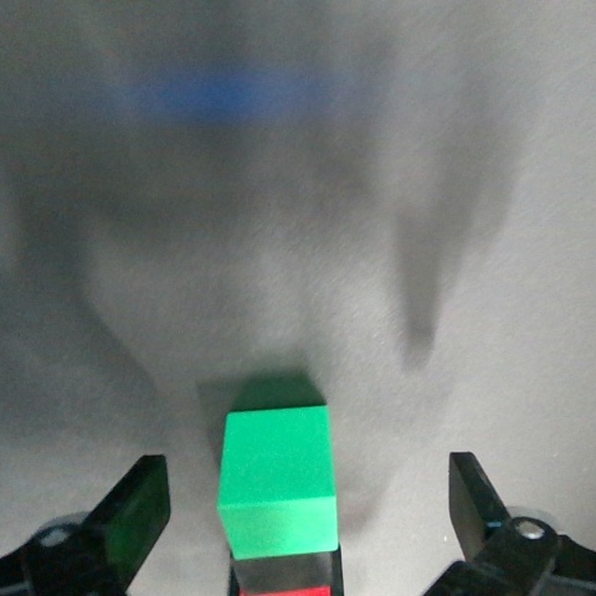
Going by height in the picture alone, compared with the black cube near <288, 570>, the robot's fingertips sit higher.
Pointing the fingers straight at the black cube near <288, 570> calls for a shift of 0.3 inches to the left and 1.3 inches down.
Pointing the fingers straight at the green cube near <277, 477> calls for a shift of 0.3 inches to the left and 0.5 inches up.
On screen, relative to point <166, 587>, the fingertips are higher.
